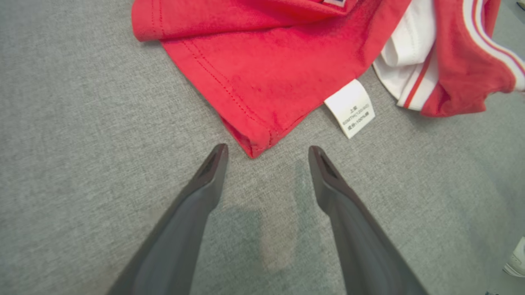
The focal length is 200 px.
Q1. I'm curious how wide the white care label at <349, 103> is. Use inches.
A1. From the image, the width of the white care label at <349, 103> is estimated at 1.0 inches.

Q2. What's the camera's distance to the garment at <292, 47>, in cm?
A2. Relative to the camera, the garment at <292, 47> sits at a depth of 13.6 centimeters.

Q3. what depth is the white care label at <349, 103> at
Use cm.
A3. The depth of the white care label at <349, 103> is 12.6 centimeters.

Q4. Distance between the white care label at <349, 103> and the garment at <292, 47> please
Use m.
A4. The actual distance between the white care label at <349, 103> and the garment at <292, 47> is close to 0.054 meters.

